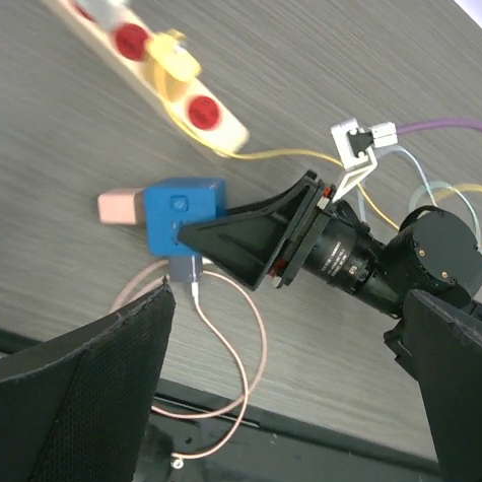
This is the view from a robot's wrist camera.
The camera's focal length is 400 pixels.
left or right from the gripper to the yellow plug @ (165, 56): left
forward end effector travel left to the small pink block (cm): 16.5
TCP lateral offset to the small pink block (cm; positive means right): -15.1
approach-axis distance from the jaw tips to the yellow plug @ (165, 56) (cm): 26.0
